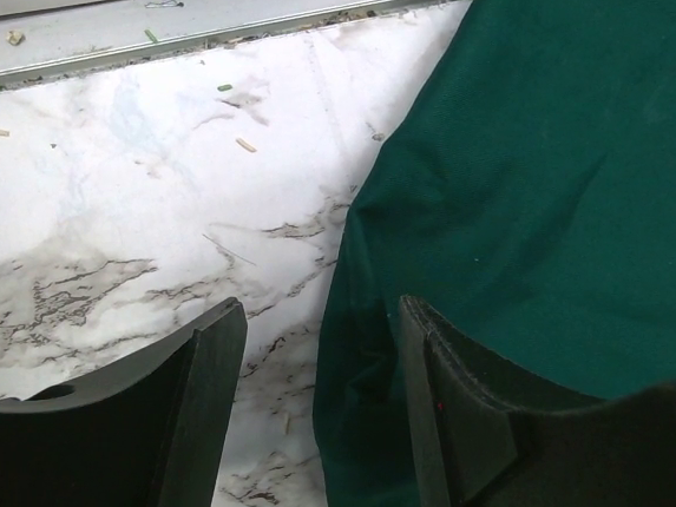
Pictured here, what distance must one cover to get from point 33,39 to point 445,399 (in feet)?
0.63

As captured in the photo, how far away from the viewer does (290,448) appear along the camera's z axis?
0.16m

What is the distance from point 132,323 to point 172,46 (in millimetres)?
108

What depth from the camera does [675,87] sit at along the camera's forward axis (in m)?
0.19

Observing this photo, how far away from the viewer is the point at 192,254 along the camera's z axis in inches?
6.39

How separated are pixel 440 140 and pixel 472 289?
56 millimetres

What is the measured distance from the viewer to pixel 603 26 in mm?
186

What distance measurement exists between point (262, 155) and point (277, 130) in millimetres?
11

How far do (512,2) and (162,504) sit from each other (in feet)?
0.63

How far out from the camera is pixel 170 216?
16.2 cm

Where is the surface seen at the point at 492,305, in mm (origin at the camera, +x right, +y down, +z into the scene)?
(58, 20, 173)

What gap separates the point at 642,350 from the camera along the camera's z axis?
7.21 inches

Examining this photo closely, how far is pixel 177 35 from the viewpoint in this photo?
18.0 centimetres

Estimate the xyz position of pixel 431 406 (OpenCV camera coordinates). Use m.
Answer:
(0.020, 0.033, 0.099)

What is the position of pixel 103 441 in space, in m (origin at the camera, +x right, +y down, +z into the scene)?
(-0.031, 0.025, 0.061)

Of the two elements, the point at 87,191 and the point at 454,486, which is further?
the point at 87,191

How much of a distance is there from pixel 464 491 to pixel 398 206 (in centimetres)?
10.4

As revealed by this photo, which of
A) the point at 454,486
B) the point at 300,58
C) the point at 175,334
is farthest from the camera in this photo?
the point at 300,58

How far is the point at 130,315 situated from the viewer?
157 millimetres

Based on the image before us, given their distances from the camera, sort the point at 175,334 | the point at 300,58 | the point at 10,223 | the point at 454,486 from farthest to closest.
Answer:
1. the point at 300,58
2. the point at 10,223
3. the point at 175,334
4. the point at 454,486

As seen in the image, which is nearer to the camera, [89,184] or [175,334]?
[175,334]

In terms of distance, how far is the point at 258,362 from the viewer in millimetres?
163

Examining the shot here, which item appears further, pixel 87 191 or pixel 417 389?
pixel 87 191
